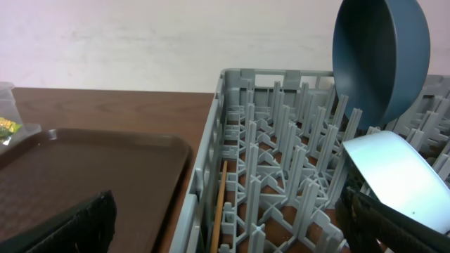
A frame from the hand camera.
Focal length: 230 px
In the photo, the brown tray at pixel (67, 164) is found to the left of the gripper.
